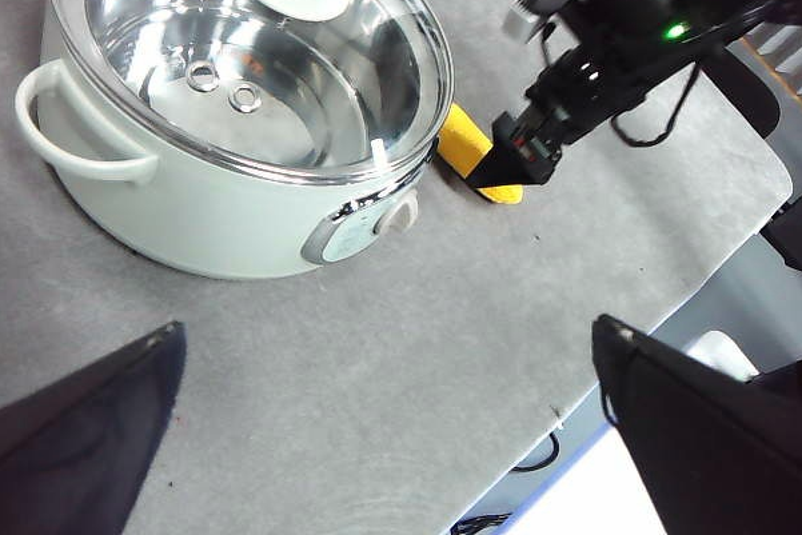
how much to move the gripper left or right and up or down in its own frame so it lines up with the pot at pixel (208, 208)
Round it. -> 10 centimetres left; 4 centimetres down
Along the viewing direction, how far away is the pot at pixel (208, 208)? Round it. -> 32 centimetres
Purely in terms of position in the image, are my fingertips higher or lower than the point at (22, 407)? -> higher
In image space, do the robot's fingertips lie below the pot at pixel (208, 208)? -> yes
